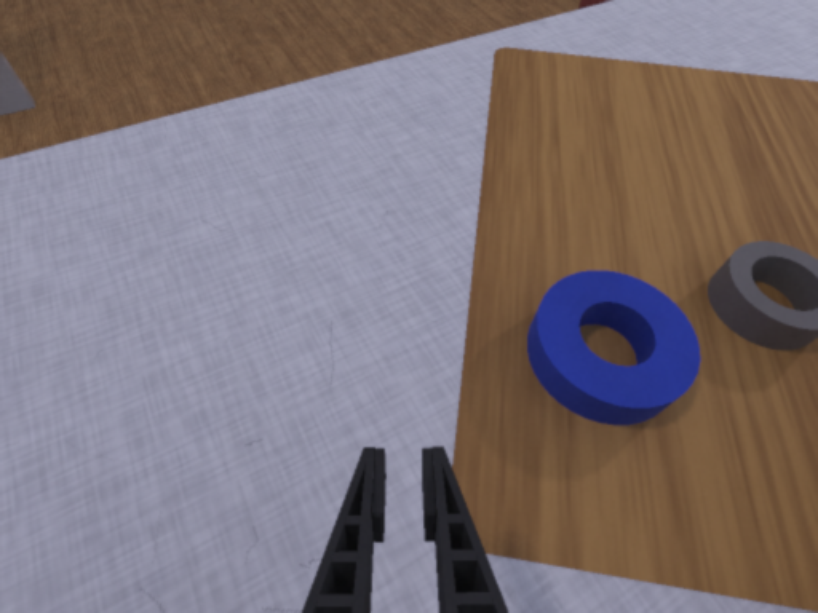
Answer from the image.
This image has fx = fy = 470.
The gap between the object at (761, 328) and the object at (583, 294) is 32 millimeters.
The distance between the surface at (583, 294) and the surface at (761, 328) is 83 millimeters.
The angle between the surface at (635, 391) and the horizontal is 0 degrees.
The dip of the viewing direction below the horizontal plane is 56 degrees.
